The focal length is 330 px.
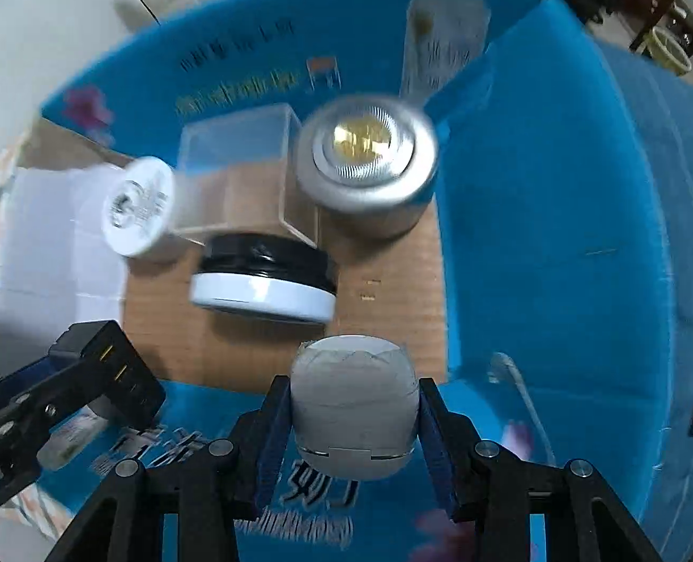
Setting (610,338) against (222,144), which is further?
(222,144)

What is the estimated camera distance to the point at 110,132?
17.3cm

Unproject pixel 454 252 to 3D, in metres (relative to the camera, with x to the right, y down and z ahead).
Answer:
(0.060, -0.016, 0.176)

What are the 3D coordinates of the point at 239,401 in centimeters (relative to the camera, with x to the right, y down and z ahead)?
(-6.6, 7.3, 18.4)

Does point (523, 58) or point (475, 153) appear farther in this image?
point (475, 153)

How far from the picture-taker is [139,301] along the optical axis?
0.213 meters

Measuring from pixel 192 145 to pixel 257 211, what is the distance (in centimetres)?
6.4

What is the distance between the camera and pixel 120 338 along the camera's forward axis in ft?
0.458

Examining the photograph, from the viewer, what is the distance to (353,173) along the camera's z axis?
137 millimetres

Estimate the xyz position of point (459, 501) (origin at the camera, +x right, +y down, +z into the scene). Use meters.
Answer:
(0.025, 0.049, 0.058)

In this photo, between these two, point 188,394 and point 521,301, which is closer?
point 521,301

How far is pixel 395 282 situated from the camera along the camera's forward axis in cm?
18.5

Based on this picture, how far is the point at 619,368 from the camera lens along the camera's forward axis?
0.078 meters

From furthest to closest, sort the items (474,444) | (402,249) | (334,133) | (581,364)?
(402,249)
(334,133)
(581,364)
(474,444)

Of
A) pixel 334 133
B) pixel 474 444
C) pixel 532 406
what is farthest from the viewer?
pixel 334 133

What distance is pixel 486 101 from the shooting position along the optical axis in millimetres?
140

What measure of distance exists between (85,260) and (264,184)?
0.154m

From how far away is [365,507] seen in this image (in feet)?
0.369

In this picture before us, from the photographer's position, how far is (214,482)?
0.061m

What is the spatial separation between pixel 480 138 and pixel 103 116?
24.0 cm

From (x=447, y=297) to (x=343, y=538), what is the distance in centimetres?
13.4

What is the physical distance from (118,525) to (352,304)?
0.526 ft

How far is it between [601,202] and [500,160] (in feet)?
0.201
